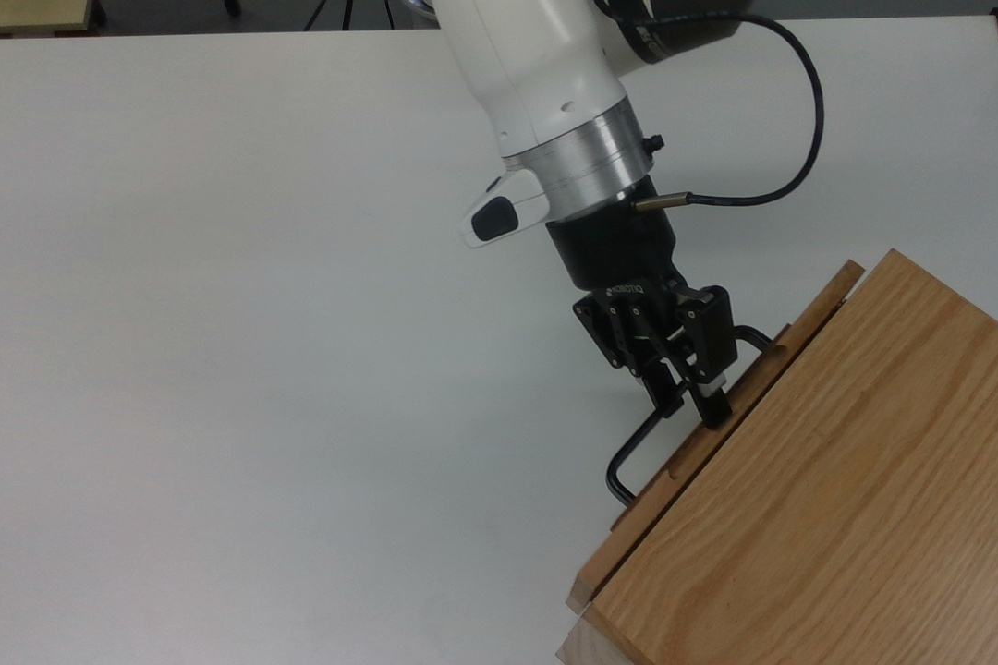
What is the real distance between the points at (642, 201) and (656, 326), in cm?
8.3
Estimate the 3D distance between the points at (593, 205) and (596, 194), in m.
0.016
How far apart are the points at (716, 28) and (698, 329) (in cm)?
19.3
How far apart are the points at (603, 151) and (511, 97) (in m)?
0.063
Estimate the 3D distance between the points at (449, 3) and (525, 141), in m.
0.089
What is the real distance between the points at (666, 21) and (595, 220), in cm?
13.2
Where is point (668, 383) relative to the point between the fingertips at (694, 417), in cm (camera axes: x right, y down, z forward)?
-1.6, -2.4, 1.5
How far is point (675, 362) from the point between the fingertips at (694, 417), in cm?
6.3
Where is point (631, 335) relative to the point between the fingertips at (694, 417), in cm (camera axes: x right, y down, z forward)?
-4.7, -5.9, -1.5
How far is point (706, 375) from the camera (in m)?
0.528
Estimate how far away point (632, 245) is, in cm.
51.2
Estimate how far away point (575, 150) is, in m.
0.484
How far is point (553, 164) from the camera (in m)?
0.490
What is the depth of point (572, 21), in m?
0.470
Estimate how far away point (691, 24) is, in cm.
51.3
